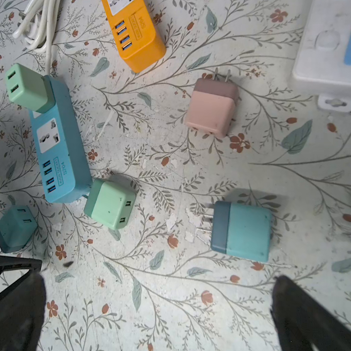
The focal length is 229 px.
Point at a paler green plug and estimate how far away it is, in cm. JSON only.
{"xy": [109, 204], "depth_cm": 24.4}
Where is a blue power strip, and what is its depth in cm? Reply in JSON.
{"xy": [60, 143], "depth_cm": 28.1}
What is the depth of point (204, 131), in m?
0.22
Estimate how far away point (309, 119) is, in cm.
20.5
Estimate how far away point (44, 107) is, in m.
0.29
